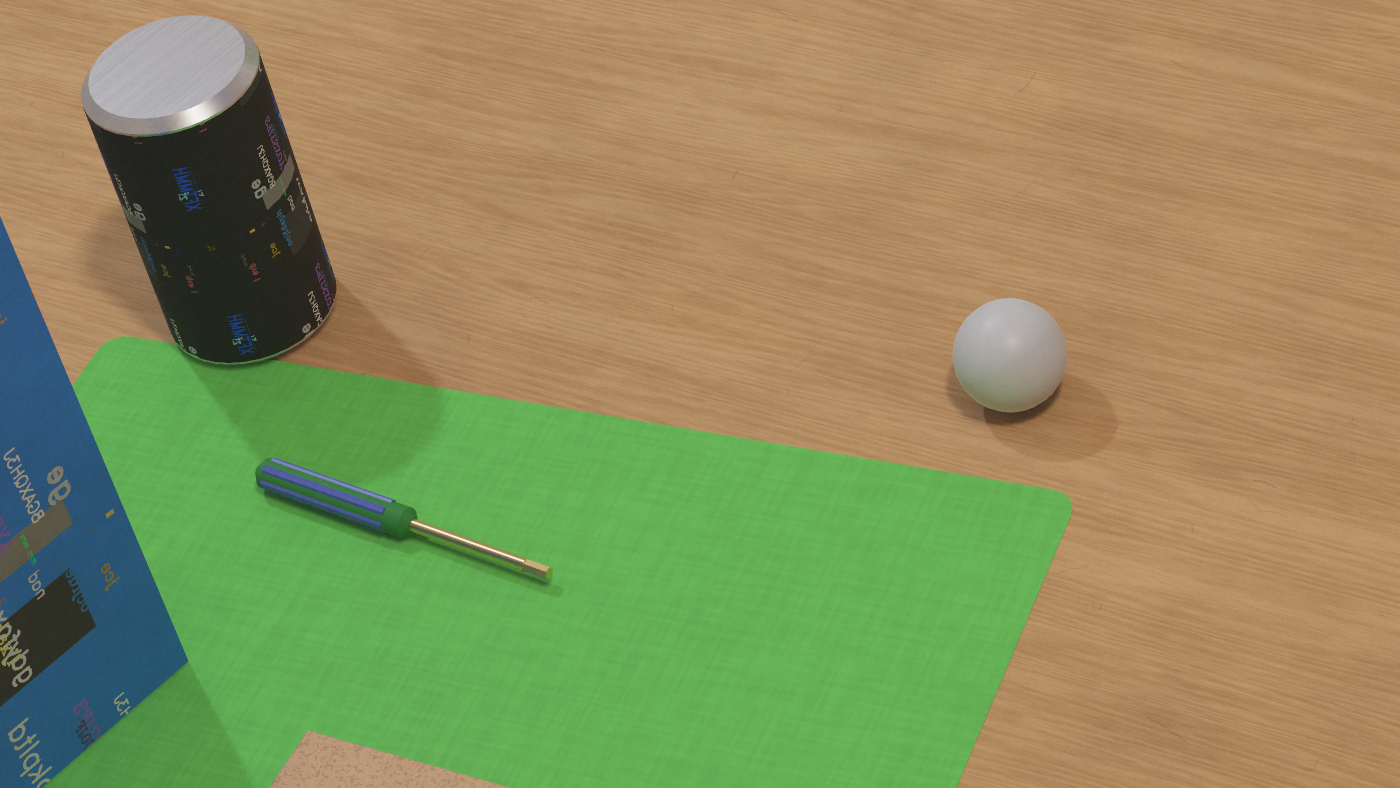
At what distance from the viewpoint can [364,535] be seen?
3.899 feet

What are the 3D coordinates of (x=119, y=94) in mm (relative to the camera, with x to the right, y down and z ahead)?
(-207, -107, 1195)

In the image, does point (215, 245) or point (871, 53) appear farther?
point (871, 53)

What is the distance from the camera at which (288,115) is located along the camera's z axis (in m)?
1.37

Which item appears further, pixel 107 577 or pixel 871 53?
pixel 871 53

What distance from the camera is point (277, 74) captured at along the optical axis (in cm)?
139.2

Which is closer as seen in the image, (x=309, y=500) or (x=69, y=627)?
(x=69, y=627)

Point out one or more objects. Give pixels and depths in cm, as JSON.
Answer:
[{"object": "can", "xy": [210, 188], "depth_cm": 120.1}, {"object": "ball", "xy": [1009, 355], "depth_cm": 114.9}]

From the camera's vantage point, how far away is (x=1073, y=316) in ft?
3.96

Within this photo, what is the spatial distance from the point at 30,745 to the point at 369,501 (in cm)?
14.9

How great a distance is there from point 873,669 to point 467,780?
16.5 cm

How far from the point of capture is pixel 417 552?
1.18 m

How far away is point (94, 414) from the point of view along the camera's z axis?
125.9cm

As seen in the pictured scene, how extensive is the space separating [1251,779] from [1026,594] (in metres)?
0.11

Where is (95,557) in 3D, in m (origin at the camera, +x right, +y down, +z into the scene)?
(-0.200, 0.054, 1.104)

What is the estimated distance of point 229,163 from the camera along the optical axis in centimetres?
119.8

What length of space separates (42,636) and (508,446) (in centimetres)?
19.2

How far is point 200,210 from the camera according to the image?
1.21 metres
